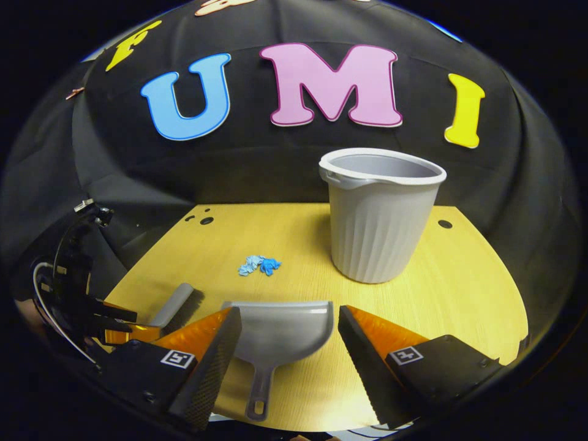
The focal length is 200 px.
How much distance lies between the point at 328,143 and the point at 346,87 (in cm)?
19.7

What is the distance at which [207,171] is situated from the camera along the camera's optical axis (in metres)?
0.615

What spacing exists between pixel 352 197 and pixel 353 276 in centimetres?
18.8

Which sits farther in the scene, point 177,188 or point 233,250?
point 177,188

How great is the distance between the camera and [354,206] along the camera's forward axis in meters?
0.281

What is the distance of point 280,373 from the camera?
0.689 feet

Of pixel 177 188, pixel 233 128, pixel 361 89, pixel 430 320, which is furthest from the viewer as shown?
pixel 177 188

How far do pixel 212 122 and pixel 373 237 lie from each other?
56.7 centimetres

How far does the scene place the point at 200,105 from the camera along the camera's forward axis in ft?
1.489

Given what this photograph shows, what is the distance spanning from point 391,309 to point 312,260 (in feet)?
0.722

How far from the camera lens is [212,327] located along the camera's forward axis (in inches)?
4.01

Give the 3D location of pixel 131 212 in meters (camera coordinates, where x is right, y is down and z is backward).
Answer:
(-0.692, -0.046, -0.622)

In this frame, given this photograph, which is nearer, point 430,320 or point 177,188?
point 430,320

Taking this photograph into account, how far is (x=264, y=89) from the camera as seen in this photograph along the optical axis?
42.3cm

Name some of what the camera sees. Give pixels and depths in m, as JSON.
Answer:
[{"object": "dustpan", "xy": [280, 331], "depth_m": 0.280}]

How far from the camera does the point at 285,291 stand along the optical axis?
369 millimetres

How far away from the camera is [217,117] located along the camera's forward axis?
48.4cm

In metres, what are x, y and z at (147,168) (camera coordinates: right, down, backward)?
(-0.591, -0.246, -0.608)
